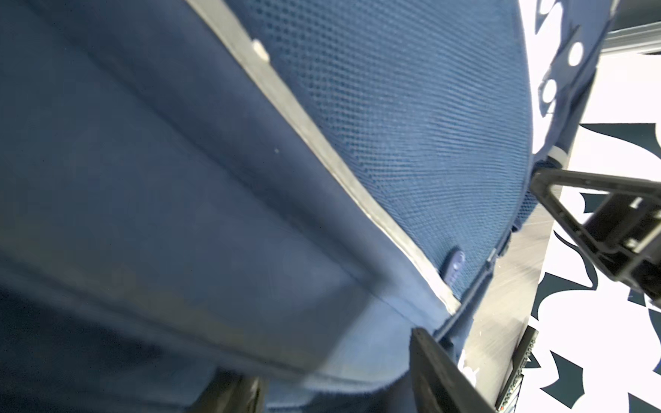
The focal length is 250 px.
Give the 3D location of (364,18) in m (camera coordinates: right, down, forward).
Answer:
(0.009, -0.047, 0.067)

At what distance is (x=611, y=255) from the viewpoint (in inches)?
6.24

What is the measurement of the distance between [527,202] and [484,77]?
126mm

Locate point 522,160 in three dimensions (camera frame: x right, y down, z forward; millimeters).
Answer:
(117, -26, 152)

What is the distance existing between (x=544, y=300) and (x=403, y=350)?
688 millimetres

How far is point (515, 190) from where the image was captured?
0.527 ft

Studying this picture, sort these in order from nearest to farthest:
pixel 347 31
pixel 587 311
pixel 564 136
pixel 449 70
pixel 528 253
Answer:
1. pixel 347 31
2. pixel 449 70
3. pixel 564 136
4. pixel 528 253
5. pixel 587 311

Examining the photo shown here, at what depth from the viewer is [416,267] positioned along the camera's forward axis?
11.2cm

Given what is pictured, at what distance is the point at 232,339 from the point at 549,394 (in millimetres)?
847

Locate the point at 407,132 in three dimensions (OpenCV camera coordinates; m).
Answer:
(0.027, -0.025, 0.089)

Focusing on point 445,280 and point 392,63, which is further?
point 445,280

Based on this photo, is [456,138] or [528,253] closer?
[456,138]

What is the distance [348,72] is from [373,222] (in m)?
0.05

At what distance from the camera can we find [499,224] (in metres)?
0.16

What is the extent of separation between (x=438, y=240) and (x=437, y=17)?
84mm

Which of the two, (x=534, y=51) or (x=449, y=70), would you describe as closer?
(x=449, y=70)

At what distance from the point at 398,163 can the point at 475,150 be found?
0.175 feet

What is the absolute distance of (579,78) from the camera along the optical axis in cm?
18.6

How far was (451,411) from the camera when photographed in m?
0.06

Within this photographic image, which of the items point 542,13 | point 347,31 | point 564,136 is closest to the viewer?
point 347,31

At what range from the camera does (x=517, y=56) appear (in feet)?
0.38

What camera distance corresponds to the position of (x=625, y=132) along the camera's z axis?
1.658ft

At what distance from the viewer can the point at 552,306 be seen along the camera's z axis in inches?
23.34
